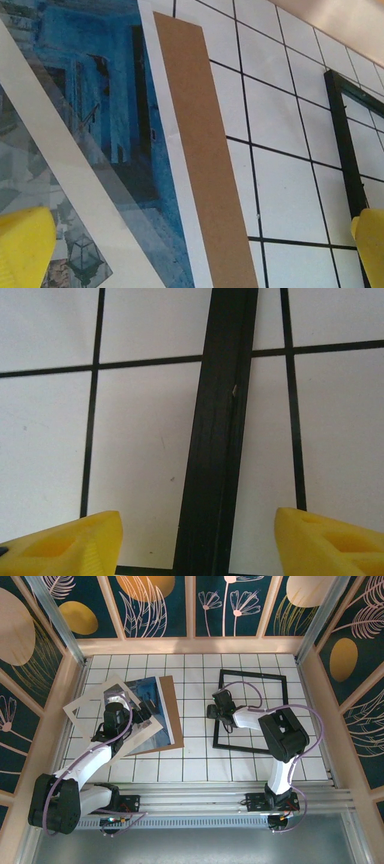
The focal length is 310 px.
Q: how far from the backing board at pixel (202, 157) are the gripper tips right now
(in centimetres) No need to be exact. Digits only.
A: 20
